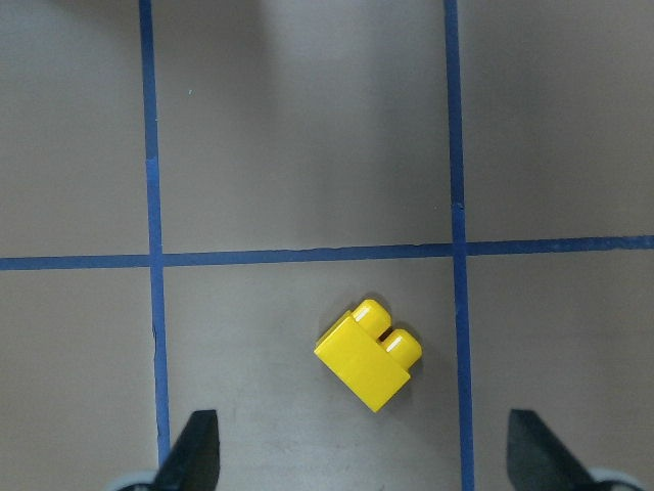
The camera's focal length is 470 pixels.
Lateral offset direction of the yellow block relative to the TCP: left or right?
Right.
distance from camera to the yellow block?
About 34.1 cm.
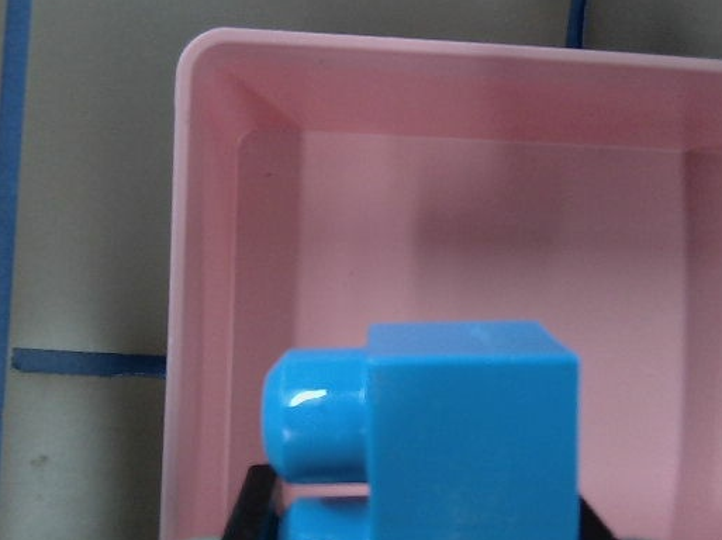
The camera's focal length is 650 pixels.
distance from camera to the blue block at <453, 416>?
About 11.6 cm.
